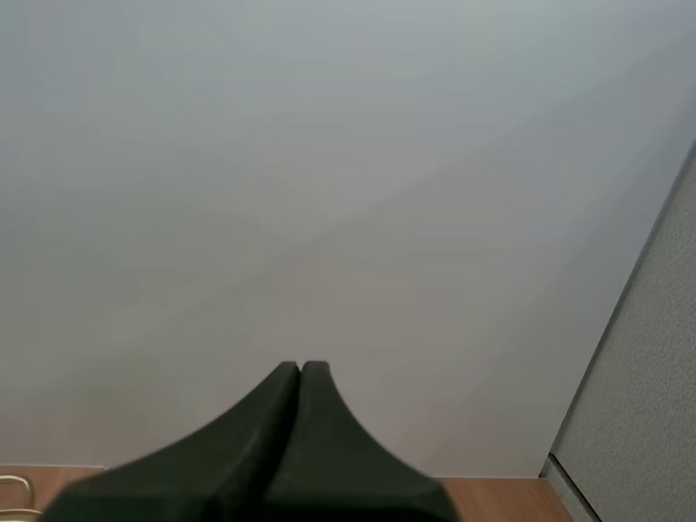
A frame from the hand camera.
[request] Please compare pixel (x=152, y=322) and pixel (x=193, y=33) and say which is nearer to the camera.
[reply] pixel (x=193, y=33)
[request] distance camera pixel (x=581, y=141)
Answer in inches.
[reply] 16.7in
[request] Which would the camera see as farther away: pixel (x=16, y=120) or pixel (x=634, y=401)?
[reply] pixel (x=634, y=401)
[request] Distance of pixel (x=651, y=178) from the lens? Answer in inches.
[reply] 17.6in
[request] Along the viewing direction, how far away is pixel (x=350, y=175)? Answer in inches.
[reply] 16.4in
